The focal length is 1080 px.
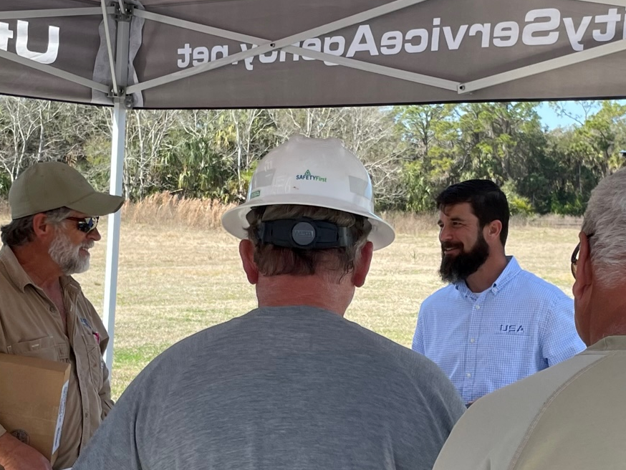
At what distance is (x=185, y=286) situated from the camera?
66.9 ft

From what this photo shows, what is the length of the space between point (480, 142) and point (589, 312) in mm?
34644

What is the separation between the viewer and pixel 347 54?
420 cm

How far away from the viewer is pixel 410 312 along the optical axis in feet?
59.9

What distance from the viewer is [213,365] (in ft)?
5.51

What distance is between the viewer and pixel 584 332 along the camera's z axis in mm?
1555

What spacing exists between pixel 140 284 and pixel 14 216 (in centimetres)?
1729

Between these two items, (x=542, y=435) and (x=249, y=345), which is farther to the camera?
(x=249, y=345)

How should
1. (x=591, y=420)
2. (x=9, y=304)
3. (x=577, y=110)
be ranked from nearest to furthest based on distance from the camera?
(x=591, y=420) → (x=9, y=304) → (x=577, y=110)

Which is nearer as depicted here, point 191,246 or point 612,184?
point 612,184

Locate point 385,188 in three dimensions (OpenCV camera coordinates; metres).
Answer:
(2.19, -1.38, 32.61)

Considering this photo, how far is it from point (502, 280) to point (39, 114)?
1197 inches

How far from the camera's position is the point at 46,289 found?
3.25m

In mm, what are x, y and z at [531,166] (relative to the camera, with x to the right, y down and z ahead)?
(7286, -2246, 36081)

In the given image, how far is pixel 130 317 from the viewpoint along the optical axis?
16761mm

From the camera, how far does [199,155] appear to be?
32.6 metres

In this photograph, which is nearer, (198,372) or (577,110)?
(198,372)

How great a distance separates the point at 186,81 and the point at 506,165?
3185cm

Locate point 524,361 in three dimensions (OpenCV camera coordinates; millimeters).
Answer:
(775, 463, 3903)

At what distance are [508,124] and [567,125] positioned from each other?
2479 millimetres

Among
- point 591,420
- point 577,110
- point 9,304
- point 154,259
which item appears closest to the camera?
point 591,420

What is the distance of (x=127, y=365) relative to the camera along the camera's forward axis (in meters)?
13.2

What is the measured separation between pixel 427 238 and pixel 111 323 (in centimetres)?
2256
